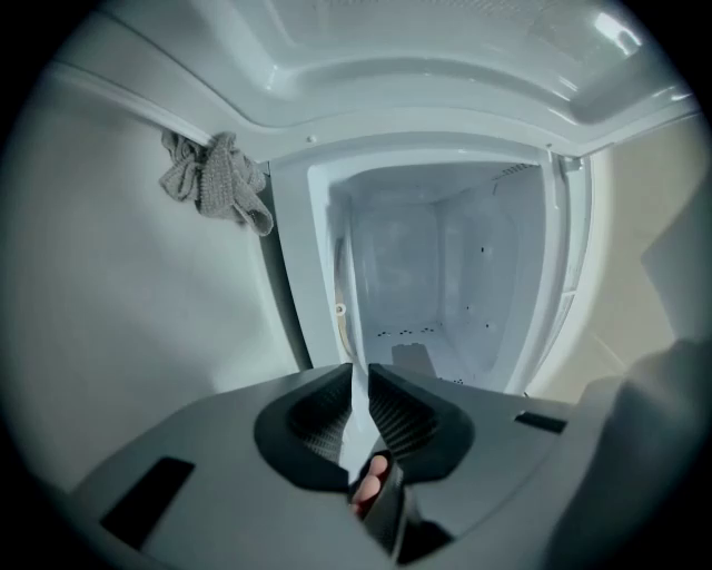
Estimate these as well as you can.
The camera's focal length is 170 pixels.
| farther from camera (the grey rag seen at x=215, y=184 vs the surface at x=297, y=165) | The surface at x=297, y=165. |
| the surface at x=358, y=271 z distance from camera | 35 cm. |
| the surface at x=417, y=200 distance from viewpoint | 30 cm. |
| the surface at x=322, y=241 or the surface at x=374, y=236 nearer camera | The surface at x=322, y=241. |
